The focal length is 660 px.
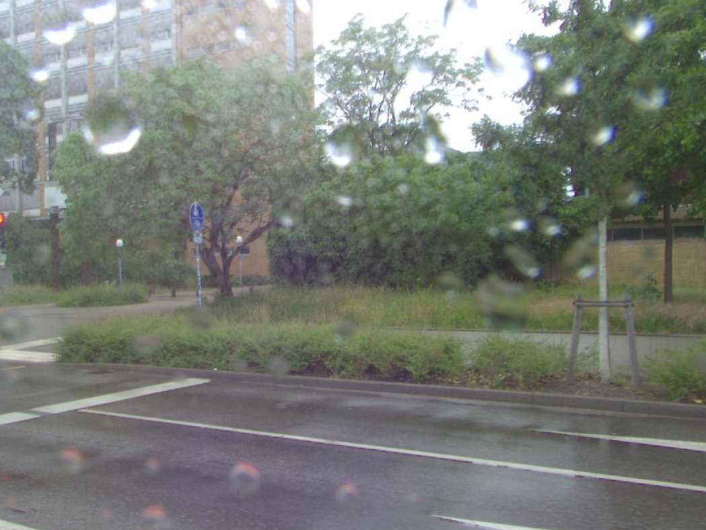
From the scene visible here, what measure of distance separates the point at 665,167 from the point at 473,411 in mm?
8709

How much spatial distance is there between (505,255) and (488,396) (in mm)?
19010

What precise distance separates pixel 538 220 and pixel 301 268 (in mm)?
10144

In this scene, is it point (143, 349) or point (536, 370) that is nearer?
point (536, 370)

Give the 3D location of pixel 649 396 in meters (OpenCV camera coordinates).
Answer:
(3.55, 1.54, 8.52)

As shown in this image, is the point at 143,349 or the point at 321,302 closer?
the point at 143,349

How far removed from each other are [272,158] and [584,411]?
47.8ft

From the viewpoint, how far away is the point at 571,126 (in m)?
9.14

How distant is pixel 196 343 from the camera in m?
11.1

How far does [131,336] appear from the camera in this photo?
38.9 ft

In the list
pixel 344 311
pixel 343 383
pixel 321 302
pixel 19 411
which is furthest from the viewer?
pixel 321 302

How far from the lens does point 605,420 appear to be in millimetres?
8263

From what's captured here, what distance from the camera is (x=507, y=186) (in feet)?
77.5

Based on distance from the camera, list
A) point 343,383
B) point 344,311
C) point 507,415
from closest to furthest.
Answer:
point 507,415
point 343,383
point 344,311

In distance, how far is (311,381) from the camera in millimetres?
9848

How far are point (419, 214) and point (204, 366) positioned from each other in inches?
531

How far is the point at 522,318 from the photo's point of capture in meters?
15.9

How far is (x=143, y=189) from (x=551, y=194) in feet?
51.9

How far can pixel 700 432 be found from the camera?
794cm

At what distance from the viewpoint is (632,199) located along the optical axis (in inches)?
586

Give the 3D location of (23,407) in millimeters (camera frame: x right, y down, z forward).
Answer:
(-4178, 1740, 7895)

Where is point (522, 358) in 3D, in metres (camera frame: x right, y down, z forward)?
(2.26, 1.23, 9.31)

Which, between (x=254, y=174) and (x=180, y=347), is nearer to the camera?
(x=180, y=347)
